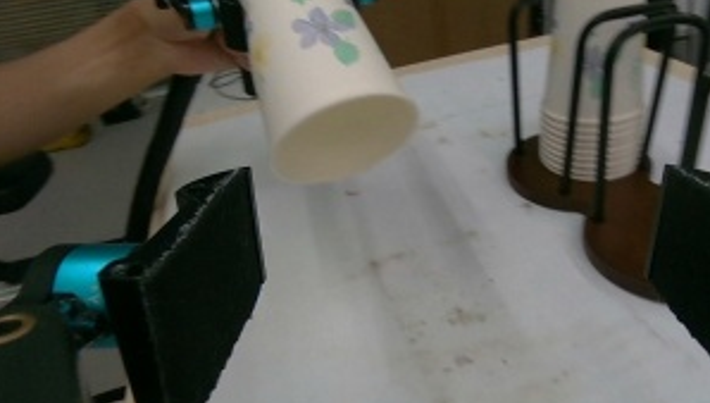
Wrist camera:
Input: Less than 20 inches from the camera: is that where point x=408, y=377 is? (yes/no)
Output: Yes.
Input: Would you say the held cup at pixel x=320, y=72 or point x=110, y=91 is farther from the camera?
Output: Point x=110, y=91.
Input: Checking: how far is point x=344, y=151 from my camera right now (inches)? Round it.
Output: 9 inches.
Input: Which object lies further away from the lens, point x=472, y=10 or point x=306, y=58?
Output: Point x=472, y=10.
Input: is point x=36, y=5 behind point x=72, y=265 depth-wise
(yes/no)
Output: Yes.
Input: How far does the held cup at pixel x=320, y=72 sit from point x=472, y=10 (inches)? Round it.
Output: 70 inches.
